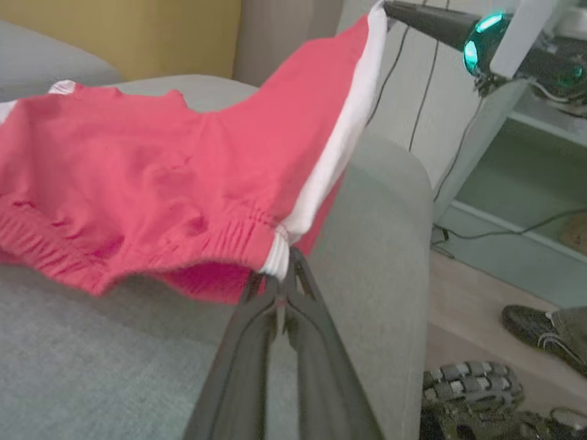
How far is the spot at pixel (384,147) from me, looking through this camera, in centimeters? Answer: roughly 44.7 cm
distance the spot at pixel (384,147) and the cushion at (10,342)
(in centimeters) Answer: roughly 44.6 cm
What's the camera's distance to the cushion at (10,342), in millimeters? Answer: roughly 122 mm
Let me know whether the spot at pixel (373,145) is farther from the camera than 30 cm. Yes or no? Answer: yes
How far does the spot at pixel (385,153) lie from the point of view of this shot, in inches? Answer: roughly 17.0 in
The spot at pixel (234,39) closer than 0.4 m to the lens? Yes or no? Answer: no
